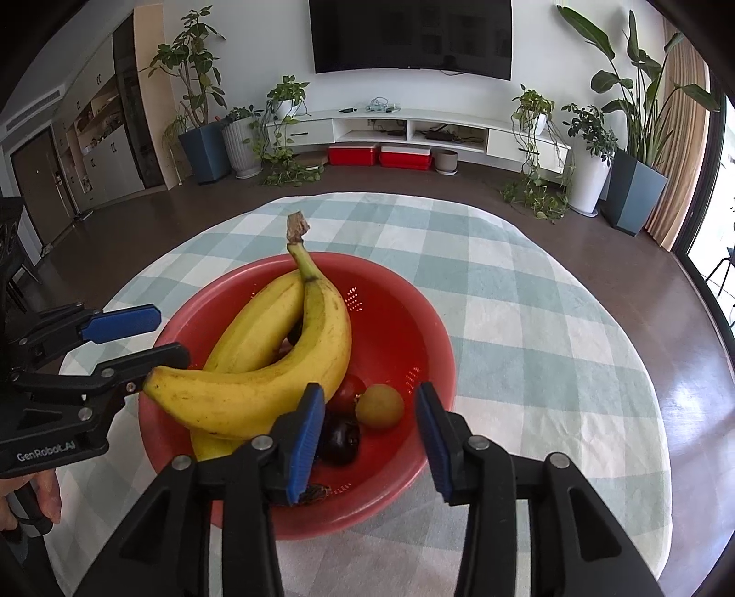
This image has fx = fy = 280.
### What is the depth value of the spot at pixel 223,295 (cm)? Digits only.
20.0

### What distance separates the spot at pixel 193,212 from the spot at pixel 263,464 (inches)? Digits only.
84.0

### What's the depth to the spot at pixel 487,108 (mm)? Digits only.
1400

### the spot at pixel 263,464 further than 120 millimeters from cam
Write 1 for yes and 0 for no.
0

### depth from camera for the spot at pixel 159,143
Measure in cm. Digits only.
179.2

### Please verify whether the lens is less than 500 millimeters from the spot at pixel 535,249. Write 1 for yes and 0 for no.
1

